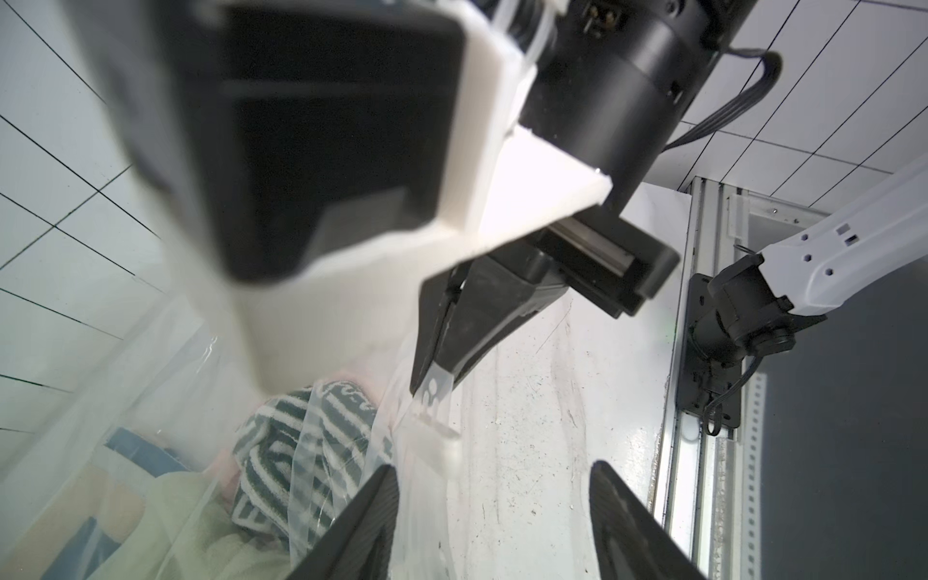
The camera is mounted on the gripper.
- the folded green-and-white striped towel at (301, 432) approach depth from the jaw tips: 206 mm.
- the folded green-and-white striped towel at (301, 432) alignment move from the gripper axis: Left: 204 mm, down: 222 mm.
